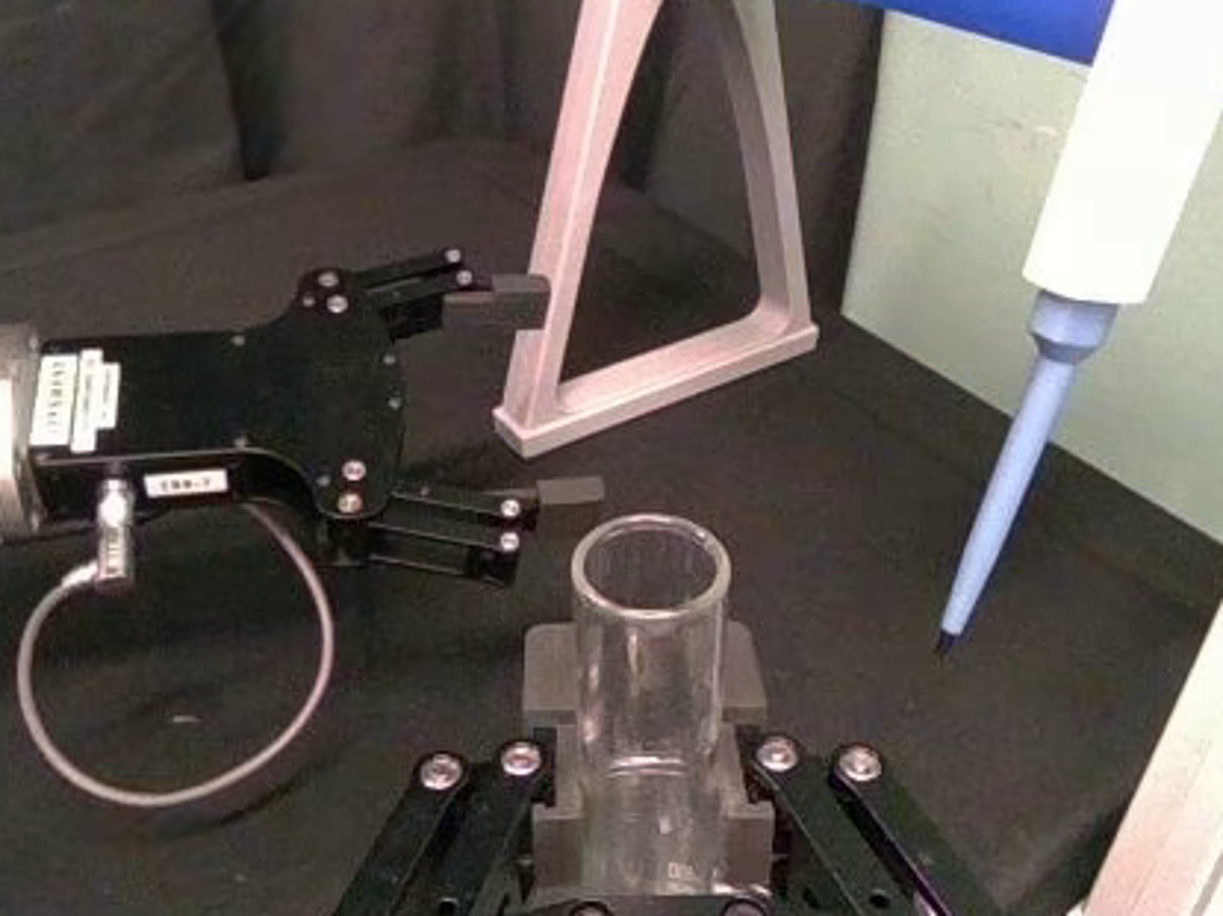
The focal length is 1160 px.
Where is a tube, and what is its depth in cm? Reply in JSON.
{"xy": [646, 572], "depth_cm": 14.2}
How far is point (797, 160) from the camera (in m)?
0.959
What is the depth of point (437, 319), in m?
0.372
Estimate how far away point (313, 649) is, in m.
0.399
